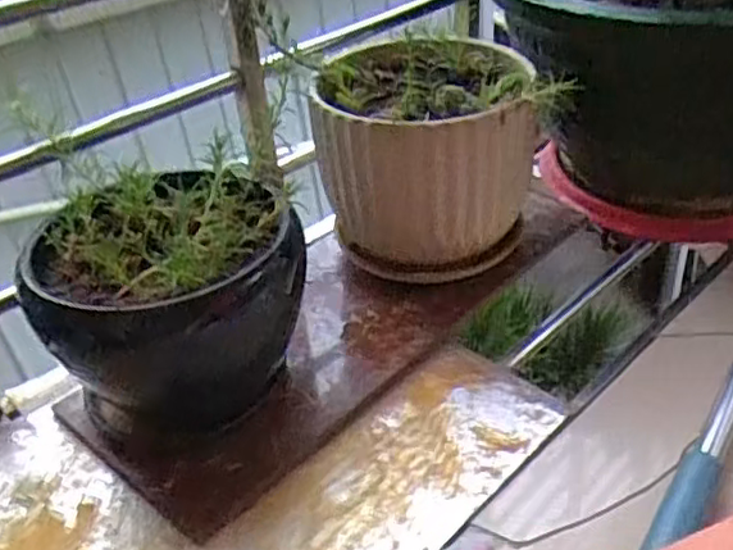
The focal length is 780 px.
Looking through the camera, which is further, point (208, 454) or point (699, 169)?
point (699, 169)

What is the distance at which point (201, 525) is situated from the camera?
56.5 cm

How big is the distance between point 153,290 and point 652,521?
0.376 metres

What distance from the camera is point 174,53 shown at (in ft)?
2.067

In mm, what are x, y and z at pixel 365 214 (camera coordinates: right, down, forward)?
(0, -56, 726)

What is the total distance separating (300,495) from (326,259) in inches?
11.04

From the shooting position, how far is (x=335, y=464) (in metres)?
0.595

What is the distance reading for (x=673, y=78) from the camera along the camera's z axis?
2.085 feet

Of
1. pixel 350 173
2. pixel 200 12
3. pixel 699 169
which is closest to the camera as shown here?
pixel 200 12

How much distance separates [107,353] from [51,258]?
81 mm

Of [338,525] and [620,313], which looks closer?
[338,525]

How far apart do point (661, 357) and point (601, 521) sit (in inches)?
7.49

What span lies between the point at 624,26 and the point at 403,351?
33.8 cm

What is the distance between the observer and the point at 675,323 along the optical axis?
0.691 m

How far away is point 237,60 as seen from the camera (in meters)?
0.667

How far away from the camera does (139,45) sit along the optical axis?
0.625 meters

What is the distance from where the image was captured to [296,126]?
2.473 ft

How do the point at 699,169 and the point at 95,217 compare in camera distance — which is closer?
the point at 95,217

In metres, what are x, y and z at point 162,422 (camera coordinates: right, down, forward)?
(-0.147, 0.107, 0.576)

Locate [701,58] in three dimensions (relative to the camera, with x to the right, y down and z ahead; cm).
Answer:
(27.3, -17.7, 61.2)

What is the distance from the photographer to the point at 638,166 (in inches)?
29.16

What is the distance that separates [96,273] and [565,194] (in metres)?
0.513

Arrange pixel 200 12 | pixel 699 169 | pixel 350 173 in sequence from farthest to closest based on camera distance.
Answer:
pixel 699 169
pixel 350 173
pixel 200 12
